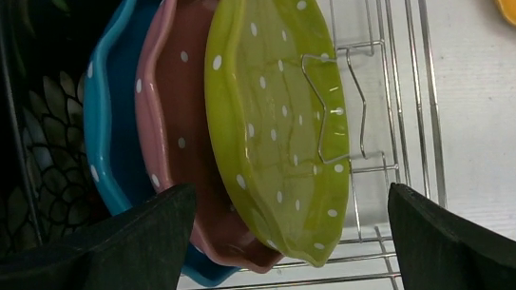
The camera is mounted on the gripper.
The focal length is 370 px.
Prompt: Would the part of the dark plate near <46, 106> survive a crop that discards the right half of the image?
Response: yes

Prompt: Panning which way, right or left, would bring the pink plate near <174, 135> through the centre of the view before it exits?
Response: left

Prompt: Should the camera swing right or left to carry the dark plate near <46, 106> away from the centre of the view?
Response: right

